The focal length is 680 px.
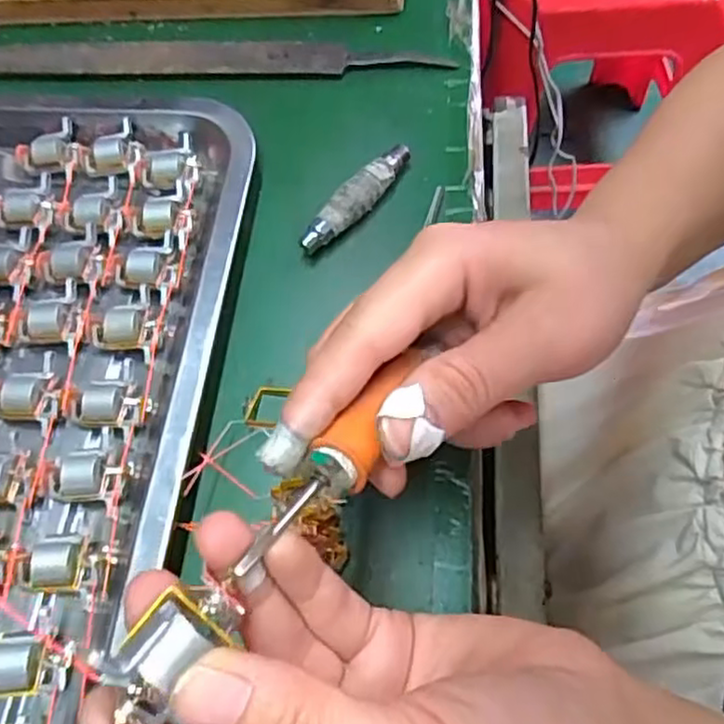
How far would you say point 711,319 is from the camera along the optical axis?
394 mm

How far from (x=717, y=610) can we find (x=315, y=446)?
262mm

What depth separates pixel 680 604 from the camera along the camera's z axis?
1.206 ft

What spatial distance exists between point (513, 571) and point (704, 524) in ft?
0.393

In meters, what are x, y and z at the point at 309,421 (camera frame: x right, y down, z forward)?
(-0.014, 0.014, 0.185)

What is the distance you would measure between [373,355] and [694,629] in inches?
10.30

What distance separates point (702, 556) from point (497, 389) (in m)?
0.221

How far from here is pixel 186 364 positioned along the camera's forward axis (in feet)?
0.898

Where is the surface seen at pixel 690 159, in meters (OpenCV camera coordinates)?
(0.132, -0.084, 0.269)

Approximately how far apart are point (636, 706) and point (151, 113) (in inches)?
12.30

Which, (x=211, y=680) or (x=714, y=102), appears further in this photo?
(x=714, y=102)

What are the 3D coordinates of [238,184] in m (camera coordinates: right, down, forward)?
(-0.058, -0.084, 0.307)

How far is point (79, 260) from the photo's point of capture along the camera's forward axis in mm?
302

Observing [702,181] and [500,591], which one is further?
[500,591]

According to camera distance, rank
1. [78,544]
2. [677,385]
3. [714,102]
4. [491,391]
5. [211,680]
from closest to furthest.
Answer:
[211,680], [491,391], [78,544], [714,102], [677,385]

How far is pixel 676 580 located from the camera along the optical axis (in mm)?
367

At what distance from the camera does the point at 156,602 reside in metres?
0.160

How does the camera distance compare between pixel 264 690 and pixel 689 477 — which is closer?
pixel 264 690

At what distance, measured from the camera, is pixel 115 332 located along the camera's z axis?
0.289 meters

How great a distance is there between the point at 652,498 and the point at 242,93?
313mm

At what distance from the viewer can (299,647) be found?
18.5 centimetres

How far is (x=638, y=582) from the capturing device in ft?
1.267

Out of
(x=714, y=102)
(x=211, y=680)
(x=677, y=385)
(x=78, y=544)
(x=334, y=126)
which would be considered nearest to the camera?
(x=211, y=680)
